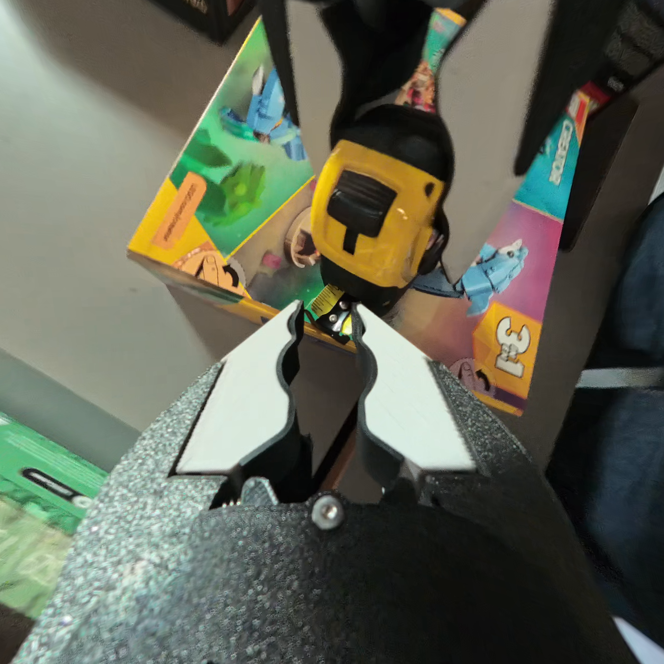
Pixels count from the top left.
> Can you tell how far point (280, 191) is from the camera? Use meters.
0.169
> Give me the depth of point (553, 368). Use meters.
0.262
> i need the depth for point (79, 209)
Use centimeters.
20.0
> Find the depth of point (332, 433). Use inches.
8.4
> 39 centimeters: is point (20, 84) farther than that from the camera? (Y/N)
N
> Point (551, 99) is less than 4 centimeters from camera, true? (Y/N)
N
